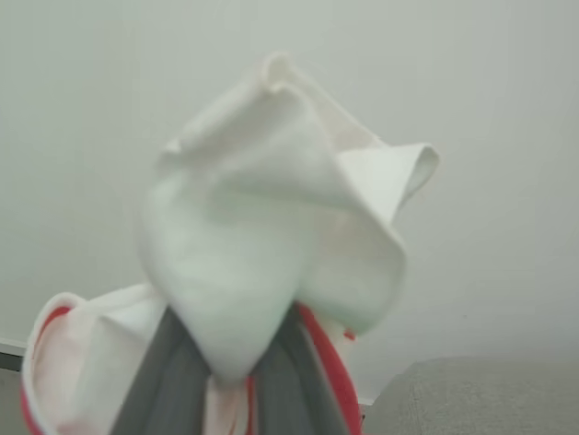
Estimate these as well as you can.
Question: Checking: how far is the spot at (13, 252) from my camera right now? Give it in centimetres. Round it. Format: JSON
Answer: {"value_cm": 75}

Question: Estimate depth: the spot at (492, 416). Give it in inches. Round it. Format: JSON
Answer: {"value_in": 16}

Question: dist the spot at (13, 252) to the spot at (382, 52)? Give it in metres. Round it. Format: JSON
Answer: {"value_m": 0.69}

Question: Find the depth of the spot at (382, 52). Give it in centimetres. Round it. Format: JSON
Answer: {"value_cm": 59}

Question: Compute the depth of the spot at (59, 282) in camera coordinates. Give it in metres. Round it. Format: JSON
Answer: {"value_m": 0.76}

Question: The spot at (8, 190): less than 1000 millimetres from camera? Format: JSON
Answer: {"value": true}

